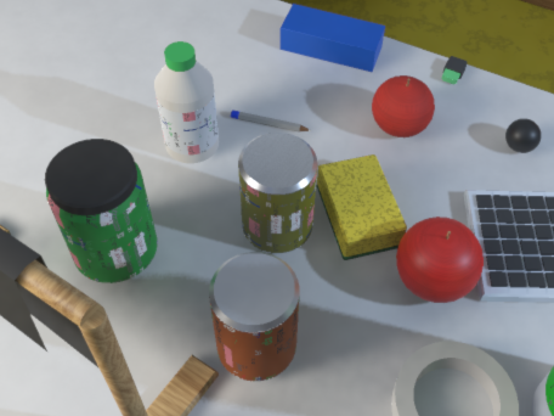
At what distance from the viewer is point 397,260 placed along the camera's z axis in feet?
2.228

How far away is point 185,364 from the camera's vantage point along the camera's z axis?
65.2 centimetres

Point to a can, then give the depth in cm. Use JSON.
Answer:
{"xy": [255, 315], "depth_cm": 57.0}

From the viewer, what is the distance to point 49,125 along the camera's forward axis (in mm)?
831

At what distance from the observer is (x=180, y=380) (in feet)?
2.110

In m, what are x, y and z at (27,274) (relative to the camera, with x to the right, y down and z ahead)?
(-0.150, 0.039, 0.440)

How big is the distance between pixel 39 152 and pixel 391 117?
394 mm

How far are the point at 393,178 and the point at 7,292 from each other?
45.0 cm

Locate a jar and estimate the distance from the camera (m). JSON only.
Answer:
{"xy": [102, 209], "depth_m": 0.615}

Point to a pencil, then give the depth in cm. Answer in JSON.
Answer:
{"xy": [269, 121], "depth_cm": 82.5}

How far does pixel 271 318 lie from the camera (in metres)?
0.569

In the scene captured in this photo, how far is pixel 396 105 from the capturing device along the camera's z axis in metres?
0.774

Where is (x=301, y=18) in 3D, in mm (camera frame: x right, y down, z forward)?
(32, -238, 888)

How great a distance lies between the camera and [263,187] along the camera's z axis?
645 mm

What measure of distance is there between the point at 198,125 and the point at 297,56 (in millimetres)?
212

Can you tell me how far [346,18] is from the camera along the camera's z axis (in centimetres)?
88.9
